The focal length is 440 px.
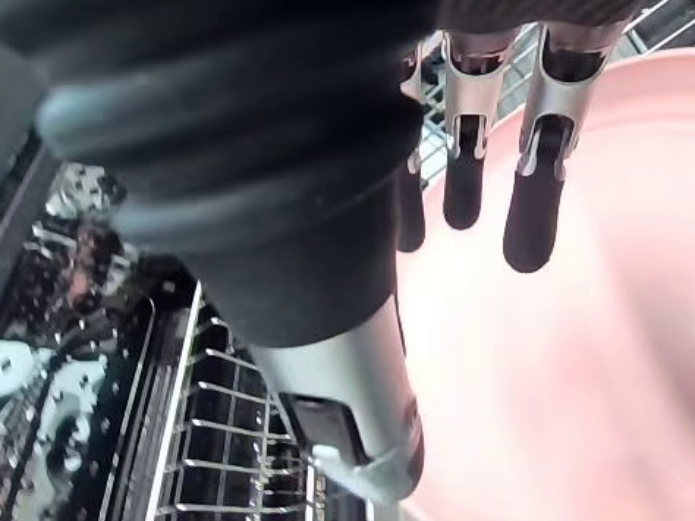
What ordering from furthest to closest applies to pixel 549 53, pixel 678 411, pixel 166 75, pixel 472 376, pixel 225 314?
pixel 472 376
pixel 678 411
pixel 549 53
pixel 225 314
pixel 166 75

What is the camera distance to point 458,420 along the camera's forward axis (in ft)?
0.67

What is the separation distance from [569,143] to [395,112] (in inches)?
3.78

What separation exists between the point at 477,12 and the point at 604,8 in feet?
0.08

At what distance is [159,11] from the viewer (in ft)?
0.13

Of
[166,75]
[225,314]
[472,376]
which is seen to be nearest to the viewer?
[166,75]

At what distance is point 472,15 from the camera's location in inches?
3.05

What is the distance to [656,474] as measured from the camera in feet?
0.47

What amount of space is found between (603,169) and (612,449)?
122mm

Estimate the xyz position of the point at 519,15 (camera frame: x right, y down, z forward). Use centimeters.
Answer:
(3.1, -4.4, 7.9)

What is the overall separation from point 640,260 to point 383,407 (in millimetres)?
163

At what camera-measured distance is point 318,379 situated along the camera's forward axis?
0.227 ft

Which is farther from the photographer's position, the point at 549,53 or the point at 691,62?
the point at 691,62

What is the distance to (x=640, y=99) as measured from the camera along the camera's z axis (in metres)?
0.18

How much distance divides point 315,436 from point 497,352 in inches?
6.19

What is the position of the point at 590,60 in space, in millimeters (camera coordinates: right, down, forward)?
(59, -49, 105)

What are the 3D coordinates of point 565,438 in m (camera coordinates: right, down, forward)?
(0.089, 0.073, 0.176)

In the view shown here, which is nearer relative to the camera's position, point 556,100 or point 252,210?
point 252,210

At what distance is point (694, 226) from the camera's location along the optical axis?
17.0cm

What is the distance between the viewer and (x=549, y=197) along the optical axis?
5.33 inches

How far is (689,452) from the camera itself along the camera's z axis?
14.1 cm

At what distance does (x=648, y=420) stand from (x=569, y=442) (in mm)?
31

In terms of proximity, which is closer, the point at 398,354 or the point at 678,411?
the point at 398,354
